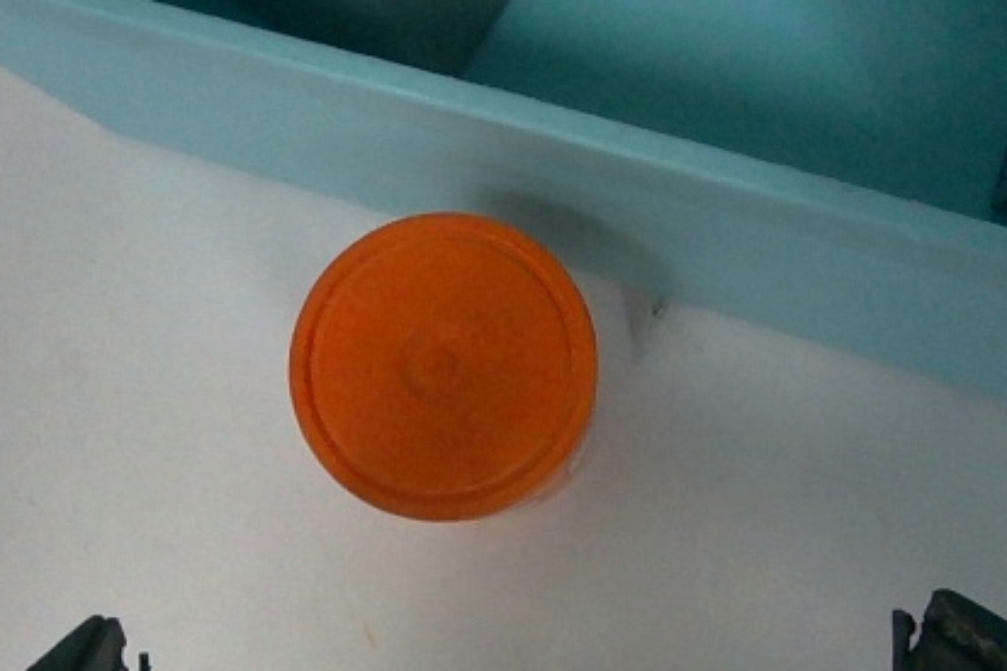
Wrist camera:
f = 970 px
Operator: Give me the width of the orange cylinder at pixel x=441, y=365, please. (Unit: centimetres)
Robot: 4.5 centimetres
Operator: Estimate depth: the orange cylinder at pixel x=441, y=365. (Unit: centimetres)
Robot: 14.1 centimetres
